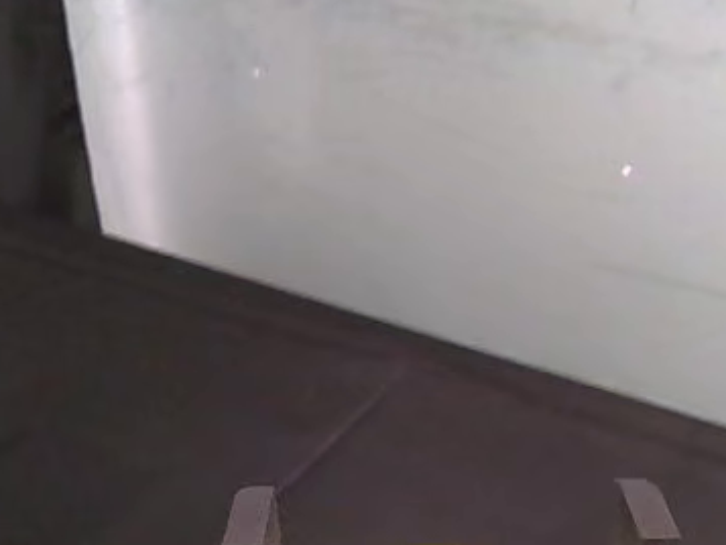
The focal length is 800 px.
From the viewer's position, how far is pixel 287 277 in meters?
0.95

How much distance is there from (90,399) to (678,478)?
31.8 cm

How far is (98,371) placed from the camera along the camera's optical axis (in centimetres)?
47.7

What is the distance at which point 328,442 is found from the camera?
0.41m

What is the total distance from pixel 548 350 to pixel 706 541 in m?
0.44

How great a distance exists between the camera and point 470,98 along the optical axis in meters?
0.73

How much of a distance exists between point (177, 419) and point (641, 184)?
0.43 metres

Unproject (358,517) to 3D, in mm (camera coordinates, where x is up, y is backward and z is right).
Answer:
(-114, -364, -2)

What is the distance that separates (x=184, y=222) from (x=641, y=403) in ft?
2.32

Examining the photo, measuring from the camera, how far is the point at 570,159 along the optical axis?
0.69m

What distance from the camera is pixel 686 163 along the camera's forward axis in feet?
2.10

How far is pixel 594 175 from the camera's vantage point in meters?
0.69

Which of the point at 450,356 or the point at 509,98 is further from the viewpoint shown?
the point at 509,98

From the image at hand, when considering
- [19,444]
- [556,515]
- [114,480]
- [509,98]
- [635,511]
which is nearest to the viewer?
[635,511]

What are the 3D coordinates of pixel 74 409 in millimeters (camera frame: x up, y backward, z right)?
(-76, -443, -159)

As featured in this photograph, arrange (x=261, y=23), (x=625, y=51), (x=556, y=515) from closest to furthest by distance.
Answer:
(x=556, y=515) → (x=625, y=51) → (x=261, y=23)

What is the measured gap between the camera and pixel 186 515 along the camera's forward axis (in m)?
0.37

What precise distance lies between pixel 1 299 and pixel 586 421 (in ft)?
1.30

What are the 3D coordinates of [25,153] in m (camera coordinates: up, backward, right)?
(0.122, -0.858, -0.350)

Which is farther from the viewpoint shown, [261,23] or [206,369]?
[261,23]

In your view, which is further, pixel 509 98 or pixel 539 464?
pixel 509 98

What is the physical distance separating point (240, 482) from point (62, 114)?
0.61m

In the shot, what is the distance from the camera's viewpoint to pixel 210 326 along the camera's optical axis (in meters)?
0.52
